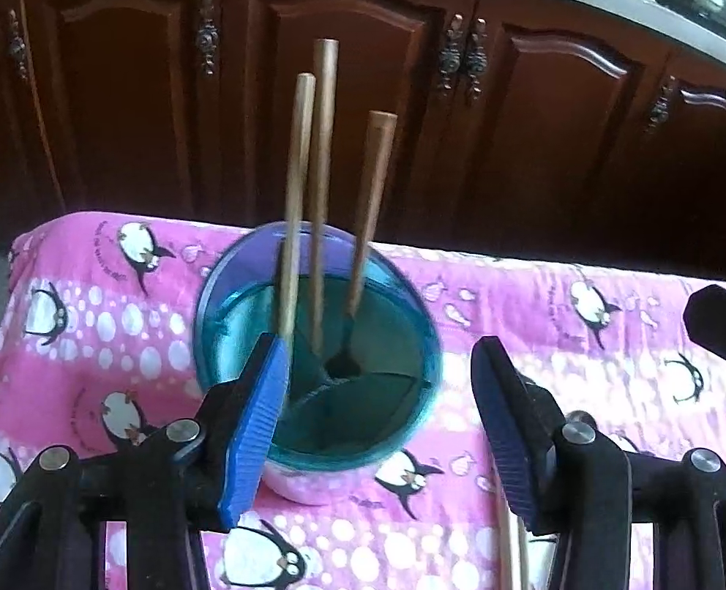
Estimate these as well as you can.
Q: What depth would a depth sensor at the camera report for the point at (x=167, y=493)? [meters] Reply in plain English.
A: Looks like 0.070 metres.
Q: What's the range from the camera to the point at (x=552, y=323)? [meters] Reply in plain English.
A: 0.354 metres or so.
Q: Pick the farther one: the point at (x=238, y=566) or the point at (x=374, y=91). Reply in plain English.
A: The point at (x=374, y=91), by depth.
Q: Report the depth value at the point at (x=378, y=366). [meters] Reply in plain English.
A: Roughly 0.247 metres from the viewpoint.
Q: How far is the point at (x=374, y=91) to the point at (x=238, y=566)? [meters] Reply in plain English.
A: Just about 0.681 metres.
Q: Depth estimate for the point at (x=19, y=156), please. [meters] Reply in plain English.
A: Looks like 0.729 metres.
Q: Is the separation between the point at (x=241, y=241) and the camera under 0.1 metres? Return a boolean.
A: false
